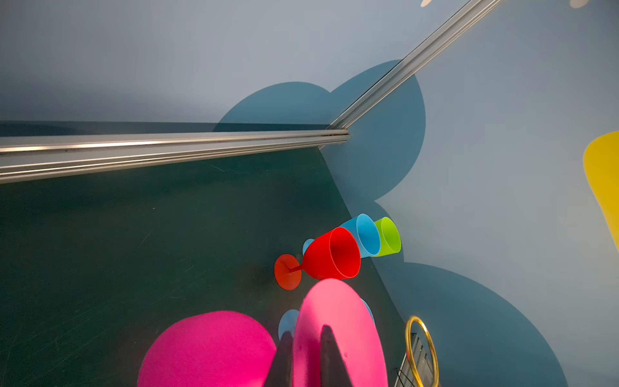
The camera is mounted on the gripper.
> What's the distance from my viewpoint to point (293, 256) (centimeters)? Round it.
~50 centimeters.
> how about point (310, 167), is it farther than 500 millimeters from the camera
Yes.
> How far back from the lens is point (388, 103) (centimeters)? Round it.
~61 centimeters.
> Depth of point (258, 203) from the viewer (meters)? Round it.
~0.47 meters.
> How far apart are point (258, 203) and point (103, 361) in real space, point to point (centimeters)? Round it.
~32 centimeters.
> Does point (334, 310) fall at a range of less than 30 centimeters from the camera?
Yes.
